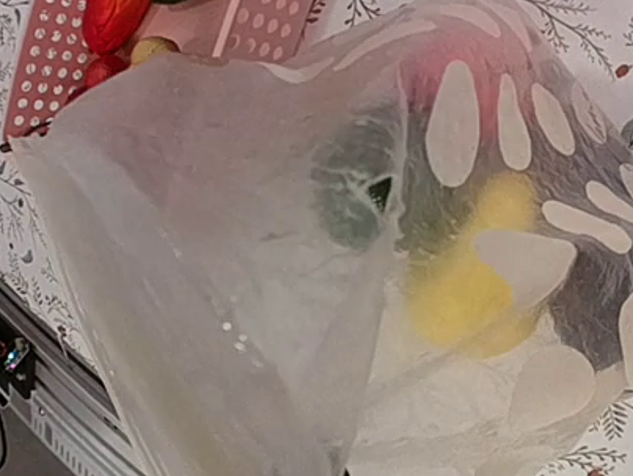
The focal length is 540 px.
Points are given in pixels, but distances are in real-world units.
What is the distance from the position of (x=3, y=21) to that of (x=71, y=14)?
226mm

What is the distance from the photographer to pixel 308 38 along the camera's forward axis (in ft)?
1.067

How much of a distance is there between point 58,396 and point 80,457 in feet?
0.237

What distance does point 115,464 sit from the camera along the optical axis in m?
0.484

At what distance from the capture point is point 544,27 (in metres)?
0.256

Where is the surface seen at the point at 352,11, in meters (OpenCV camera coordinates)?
(0.023, -0.138, 0.309)

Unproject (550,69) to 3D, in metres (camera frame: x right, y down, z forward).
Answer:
(0.119, -0.083, 0.245)

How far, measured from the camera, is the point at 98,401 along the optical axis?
19.07 inches

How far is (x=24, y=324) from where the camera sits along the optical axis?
0.537 metres

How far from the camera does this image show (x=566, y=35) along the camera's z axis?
0.822ft

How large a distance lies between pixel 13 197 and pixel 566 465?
22.33 inches

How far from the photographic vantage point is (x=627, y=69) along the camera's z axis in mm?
238

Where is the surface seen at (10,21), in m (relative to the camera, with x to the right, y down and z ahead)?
(-0.349, -0.240, 0.504)

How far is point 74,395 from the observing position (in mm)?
503

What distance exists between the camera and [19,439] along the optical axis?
0.589m
